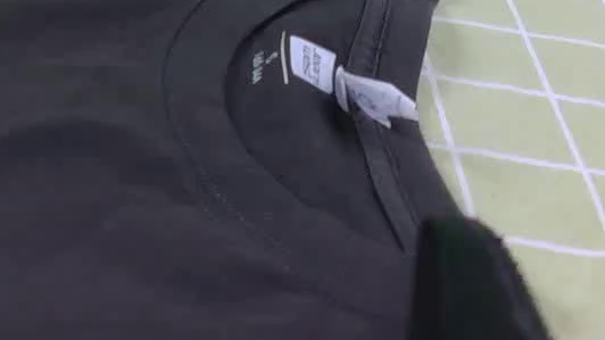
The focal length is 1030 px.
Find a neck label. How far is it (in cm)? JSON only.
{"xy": [363, 88], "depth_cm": 33.8}
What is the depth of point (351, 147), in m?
0.322
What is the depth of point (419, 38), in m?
0.372
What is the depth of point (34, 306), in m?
0.270
